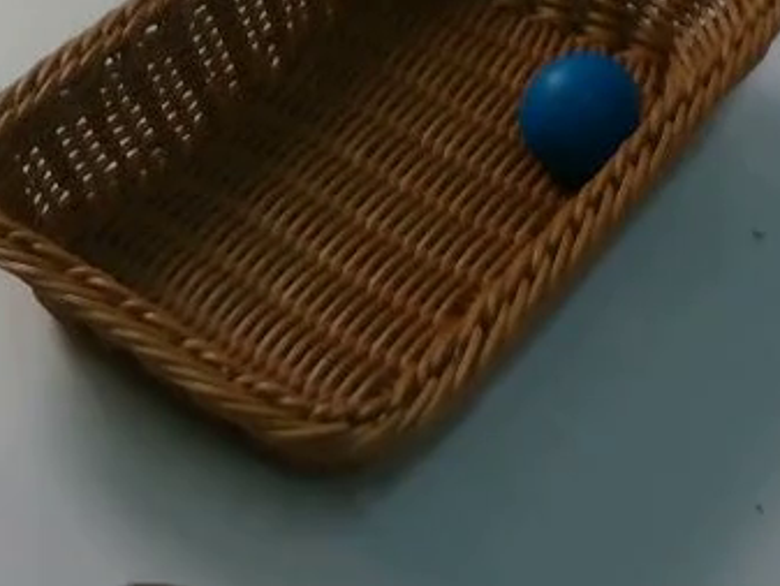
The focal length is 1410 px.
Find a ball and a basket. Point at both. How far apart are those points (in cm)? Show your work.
Ball: at (577, 112), depth ≈ 50.6 cm
Basket: at (137, 337), depth ≈ 41.6 cm
Difference in the image plane ≈ 17.2 cm
Depth difference = 50.6 - 41.6 = 9.0 cm
Total distance = √(difference in the image plane² + depth difference²) = √(17.2² + 9.0²) = 19.4 cm
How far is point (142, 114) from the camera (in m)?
0.53
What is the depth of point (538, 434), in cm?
46.3
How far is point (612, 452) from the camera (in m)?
0.46
